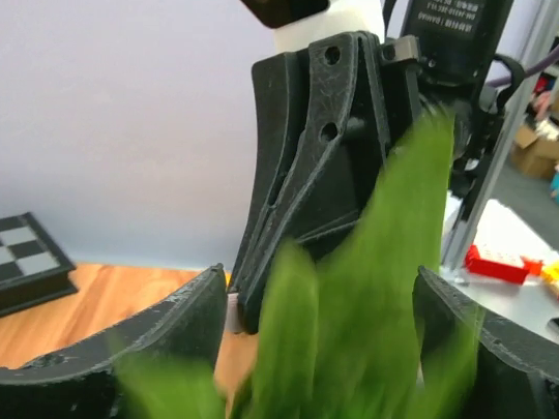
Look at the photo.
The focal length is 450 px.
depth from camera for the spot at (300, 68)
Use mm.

That's 198 mm.

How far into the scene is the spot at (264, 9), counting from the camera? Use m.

About 0.215 m from the camera.

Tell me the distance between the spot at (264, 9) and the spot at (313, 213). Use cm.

Roughly 10.6 cm in a straight line.

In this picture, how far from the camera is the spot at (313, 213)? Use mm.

I'd say 174 mm.

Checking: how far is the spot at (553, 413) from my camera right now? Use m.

Maybe 0.056 m.

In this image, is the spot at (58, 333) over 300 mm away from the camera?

yes

